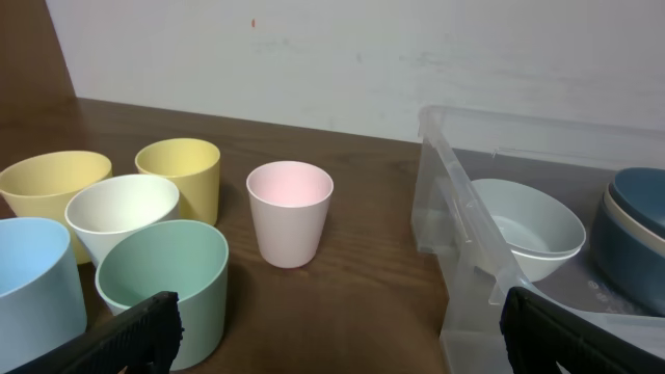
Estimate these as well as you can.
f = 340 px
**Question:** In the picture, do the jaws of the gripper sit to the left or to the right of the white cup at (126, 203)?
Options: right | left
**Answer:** right

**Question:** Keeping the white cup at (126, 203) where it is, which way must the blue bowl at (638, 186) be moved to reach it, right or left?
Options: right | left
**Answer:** left

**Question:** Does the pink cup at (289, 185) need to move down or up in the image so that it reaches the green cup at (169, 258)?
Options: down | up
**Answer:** down

